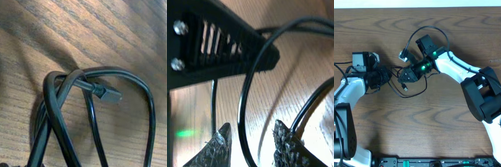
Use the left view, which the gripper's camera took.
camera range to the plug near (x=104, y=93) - 17.5 cm
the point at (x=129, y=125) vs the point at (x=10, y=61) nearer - The point at (x=10, y=61)
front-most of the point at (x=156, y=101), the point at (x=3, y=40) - The point at (x=3, y=40)
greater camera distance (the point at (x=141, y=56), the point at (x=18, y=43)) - The point at (x=141, y=56)
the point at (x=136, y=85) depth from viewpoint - 20.5 cm
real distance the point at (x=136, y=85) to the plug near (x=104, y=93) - 4.0 cm
